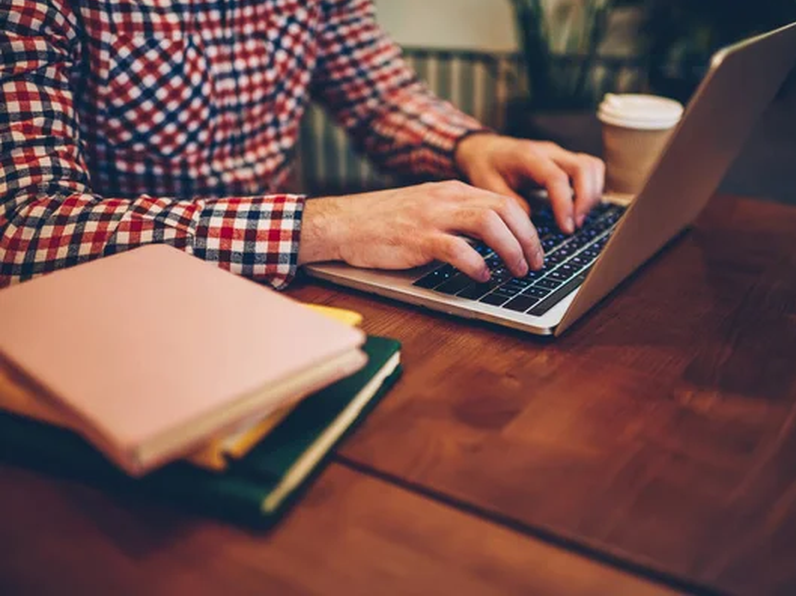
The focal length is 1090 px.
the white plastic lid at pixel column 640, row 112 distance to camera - 105 centimeters
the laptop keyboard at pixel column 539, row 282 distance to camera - 87 centimeters
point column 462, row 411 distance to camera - 73 centimeters
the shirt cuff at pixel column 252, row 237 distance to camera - 88 centimeters
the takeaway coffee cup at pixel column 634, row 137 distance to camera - 105 centimeters
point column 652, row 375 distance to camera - 78 centimeters
